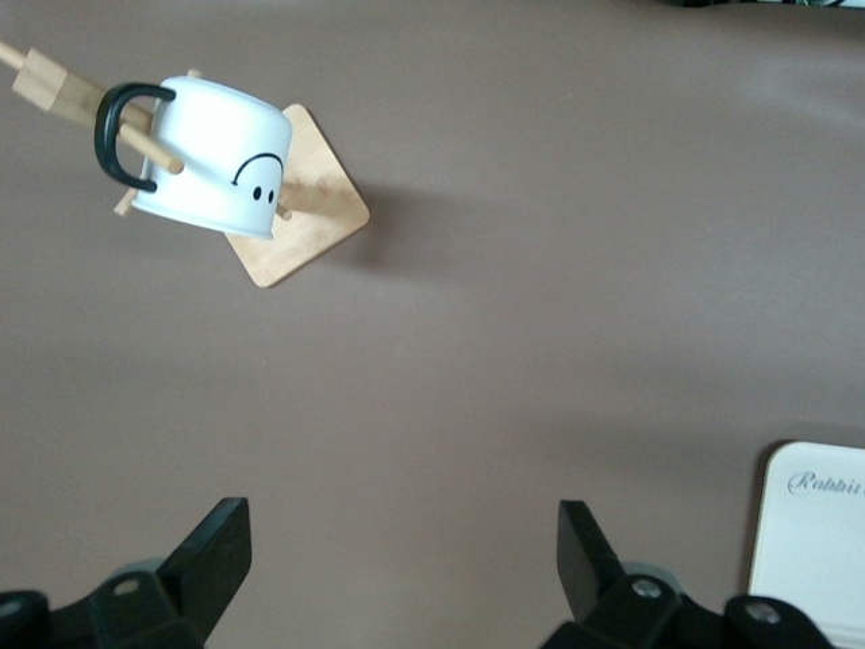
depth reading for the cup (inches): 13.1
fingertip centering move for the cup (inches; positive means right and up): [-4.8, 6.6]
